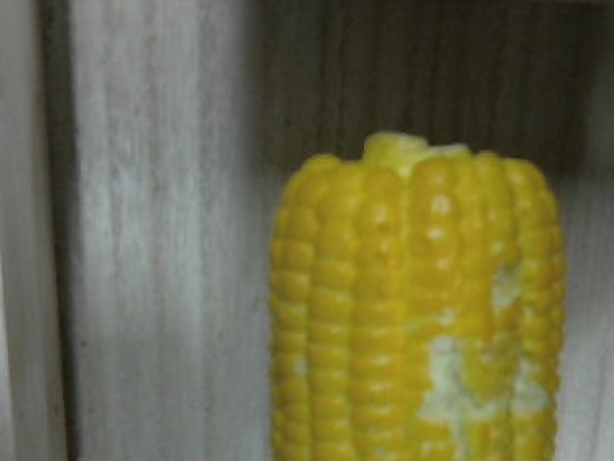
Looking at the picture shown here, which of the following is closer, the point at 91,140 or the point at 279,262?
the point at 279,262

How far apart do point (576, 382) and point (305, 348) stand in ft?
0.286

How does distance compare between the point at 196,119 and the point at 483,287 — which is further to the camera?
the point at 196,119

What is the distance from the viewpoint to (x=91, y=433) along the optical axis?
0.163 metres

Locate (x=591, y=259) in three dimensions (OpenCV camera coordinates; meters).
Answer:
(0.065, 0.006, 0.170)

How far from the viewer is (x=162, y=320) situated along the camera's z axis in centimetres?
16.1

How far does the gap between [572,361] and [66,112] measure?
0.123m

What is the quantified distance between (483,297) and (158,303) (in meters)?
0.075

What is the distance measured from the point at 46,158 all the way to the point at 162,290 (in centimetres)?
3.4

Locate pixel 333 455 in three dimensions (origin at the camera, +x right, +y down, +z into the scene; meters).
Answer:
(0.004, 0.036, 0.120)

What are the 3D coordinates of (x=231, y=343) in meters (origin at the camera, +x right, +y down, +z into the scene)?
(-0.016, 0.024, 0.164)

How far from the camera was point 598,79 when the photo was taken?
16.3cm

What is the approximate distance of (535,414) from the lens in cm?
12.2

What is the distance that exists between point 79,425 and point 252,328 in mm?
42

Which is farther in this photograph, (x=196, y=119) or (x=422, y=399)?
(x=196, y=119)

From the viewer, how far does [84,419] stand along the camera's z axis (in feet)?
0.534

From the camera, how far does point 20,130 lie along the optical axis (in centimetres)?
12.9

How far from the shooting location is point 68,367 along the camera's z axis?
0.160m

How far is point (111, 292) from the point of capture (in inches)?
6.24

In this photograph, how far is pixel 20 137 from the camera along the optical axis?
0.129 metres

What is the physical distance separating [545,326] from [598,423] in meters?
0.073
